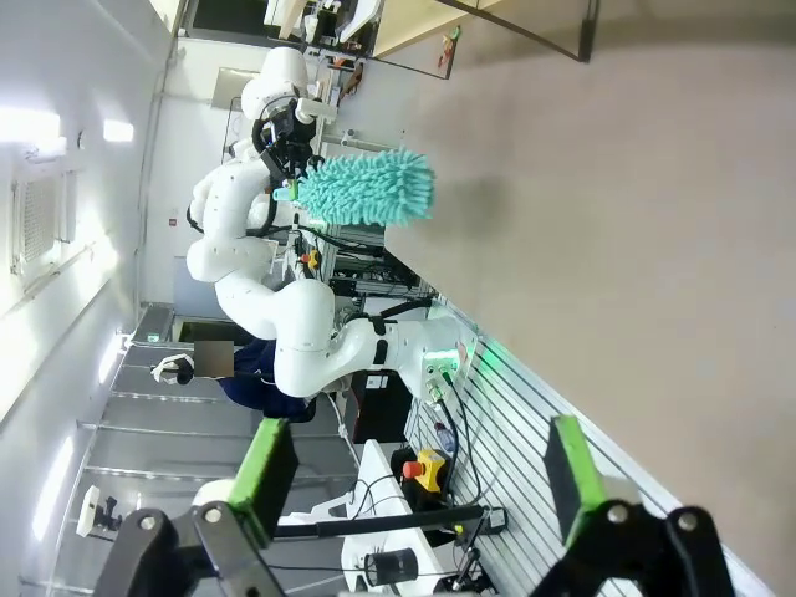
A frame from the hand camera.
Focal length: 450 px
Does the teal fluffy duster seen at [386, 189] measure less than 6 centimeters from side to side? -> Nope
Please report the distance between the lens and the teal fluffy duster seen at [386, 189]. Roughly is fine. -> 59 centimeters
